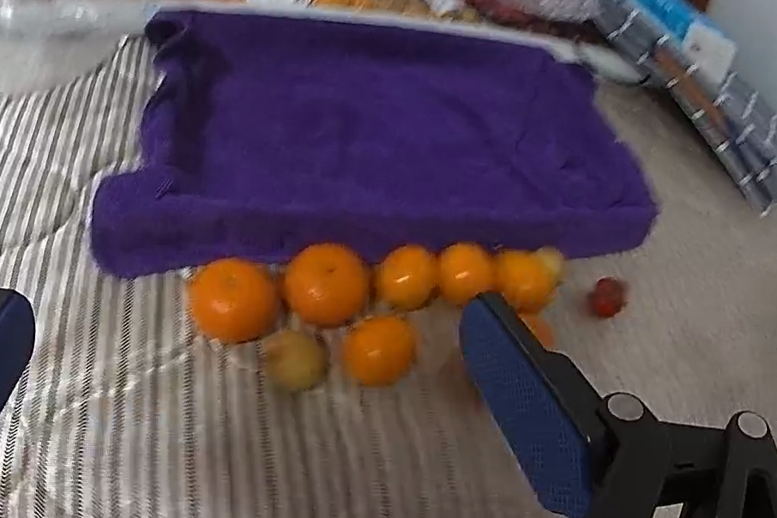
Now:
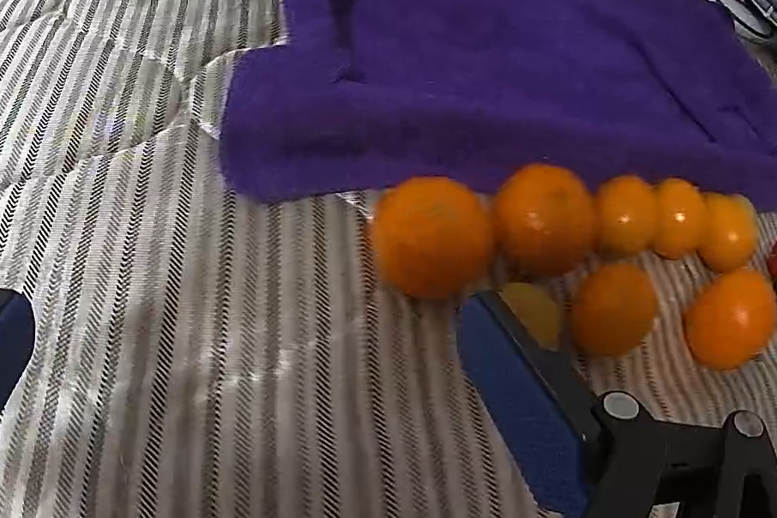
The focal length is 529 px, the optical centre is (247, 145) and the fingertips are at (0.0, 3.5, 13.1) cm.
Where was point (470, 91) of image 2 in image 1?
[303, 185]
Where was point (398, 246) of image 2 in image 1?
[204, 308]
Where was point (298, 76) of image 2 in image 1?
[139, 191]
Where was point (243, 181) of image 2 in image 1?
[107, 264]
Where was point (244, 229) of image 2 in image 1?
[109, 296]
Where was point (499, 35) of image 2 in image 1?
[343, 129]
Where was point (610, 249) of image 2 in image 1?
[393, 304]
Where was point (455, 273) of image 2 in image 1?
[243, 324]
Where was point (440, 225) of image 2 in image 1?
[234, 293]
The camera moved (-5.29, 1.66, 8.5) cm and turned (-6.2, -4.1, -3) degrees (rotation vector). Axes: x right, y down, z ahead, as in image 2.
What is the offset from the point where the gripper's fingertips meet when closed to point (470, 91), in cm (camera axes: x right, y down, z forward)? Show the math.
Match in image 1: (303, 185)
Lens distortion: too large to triangulate
Depth by eye ≈ 22.8 cm
Right of the camera ≈ 10.3 cm
Down from the camera ≈ -2.5 cm
Offset = (right, down, depth) - fingertips = (10.3, -2.5, 22.8) - (0.0, 3.5, 13.1) = (10.3, -6.0, 9.7) cm
If I closed now, would that point be between the fingertips? no
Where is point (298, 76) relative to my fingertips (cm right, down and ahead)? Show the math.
Match in image 1: (139, 191)
Lens distortion: small
Corrected for the turn = (139, 191) rotated by (6.2, 4.1, 3) degrees = (177, 129)
Parallax in x = 177 - 298 = -121 px
Pixels from centre = 177 - 247 = -70 px
Depth = (focal length × move right - pixels from centre × move ahead) / parallax = (529 × (-5.29) - (-70) × 8.5) / (-121) = (-2798.41 - (-595)) / (-121) = -2203.41 / (-121) = 18.2 cm
Right of the camera = (x - centre x) × depth / focal length = (298 - 247) × 18.2 / 529 = 1.8 cm
Down from the camera = (y - centre y) × depth / focal length = (76 - 145) × 18.2 / 529 = -2.4 cm
Offset = (right, down, depth) - fingertips = (1.8, -2.4, 18.2) - (0.0, 3.5, 13.1) = (1.8, -5.9, 5.1) cm
If I closed now, would that point be between the fingertips? no
